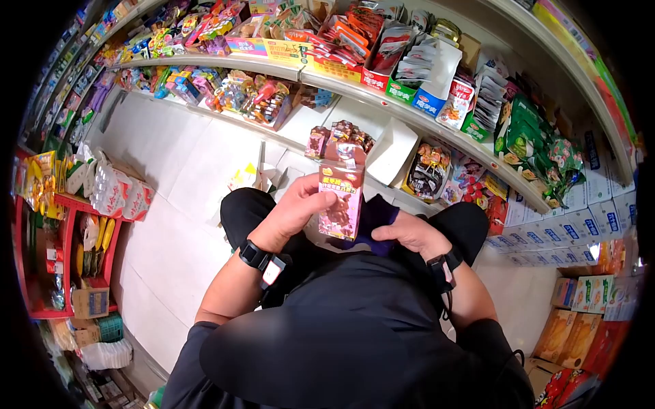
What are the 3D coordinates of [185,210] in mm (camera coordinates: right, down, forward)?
(-811, 14, 955)

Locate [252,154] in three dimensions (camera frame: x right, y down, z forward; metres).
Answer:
(-0.402, -0.271, 0.982)

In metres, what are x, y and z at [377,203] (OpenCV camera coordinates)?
(0.085, -0.010, 0.393)

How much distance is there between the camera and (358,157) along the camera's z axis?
0.909 feet

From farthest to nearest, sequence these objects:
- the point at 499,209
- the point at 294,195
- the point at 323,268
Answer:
the point at 499,209 → the point at 323,268 → the point at 294,195

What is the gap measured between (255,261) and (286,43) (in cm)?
52.8

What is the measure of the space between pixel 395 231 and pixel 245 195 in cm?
34.6

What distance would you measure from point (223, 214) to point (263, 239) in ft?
0.705

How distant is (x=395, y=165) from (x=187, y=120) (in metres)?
1.392

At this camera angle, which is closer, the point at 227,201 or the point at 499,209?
the point at 227,201

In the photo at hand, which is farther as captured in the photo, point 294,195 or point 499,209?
point 499,209

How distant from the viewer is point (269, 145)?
3.474ft

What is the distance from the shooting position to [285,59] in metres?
0.474

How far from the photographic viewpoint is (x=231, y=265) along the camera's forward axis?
31.8 cm

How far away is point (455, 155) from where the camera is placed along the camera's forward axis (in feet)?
2.916

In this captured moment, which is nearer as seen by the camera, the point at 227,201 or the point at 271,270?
the point at 271,270

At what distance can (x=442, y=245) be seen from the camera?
0.347 m

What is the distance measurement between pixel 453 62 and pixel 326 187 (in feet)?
1.624

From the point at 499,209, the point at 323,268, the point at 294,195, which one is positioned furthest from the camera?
the point at 499,209

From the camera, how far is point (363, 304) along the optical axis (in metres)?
0.275

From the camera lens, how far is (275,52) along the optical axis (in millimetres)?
461

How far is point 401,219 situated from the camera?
1.221 ft

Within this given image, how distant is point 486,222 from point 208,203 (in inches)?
45.62
